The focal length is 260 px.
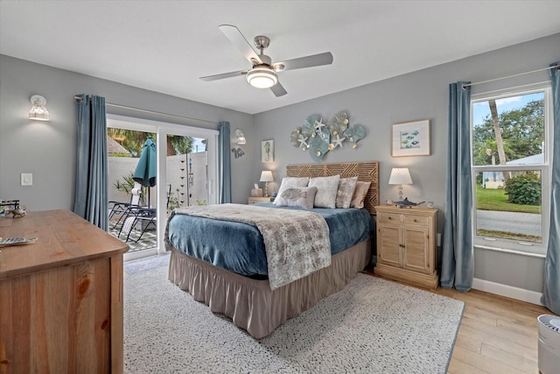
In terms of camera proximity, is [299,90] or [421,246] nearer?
[421,246]

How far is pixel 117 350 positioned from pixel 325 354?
4.66ft

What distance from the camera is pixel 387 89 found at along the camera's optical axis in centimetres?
359

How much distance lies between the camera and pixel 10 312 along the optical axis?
30.1 inches

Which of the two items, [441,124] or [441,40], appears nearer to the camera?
[441,40]

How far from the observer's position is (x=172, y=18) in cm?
221

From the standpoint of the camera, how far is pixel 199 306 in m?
2.54

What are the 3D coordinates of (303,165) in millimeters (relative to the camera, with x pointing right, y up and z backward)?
(414, 375, -4562)

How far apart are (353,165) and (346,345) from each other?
8.46 ft

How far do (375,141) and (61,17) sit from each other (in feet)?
12.1

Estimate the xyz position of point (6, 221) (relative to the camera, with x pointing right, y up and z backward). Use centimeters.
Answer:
(-182, -23, -171)

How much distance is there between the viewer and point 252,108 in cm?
502

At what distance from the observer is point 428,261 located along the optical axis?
9.64 ft

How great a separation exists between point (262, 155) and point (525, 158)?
4.00 m

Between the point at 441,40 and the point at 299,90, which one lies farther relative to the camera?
the point at 299,90

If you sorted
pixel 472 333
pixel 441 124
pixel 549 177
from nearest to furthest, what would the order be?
pixel 472 333, pixel 549 177, pixel 441 124

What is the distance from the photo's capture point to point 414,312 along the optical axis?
2396 mm

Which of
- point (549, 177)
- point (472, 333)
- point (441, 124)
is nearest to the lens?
point (472, 333)

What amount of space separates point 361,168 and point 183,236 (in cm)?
264

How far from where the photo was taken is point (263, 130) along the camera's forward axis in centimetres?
531

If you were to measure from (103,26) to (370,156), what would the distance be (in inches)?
135

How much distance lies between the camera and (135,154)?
14.7ft

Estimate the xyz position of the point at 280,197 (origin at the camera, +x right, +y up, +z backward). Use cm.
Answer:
(1, -15, -376)
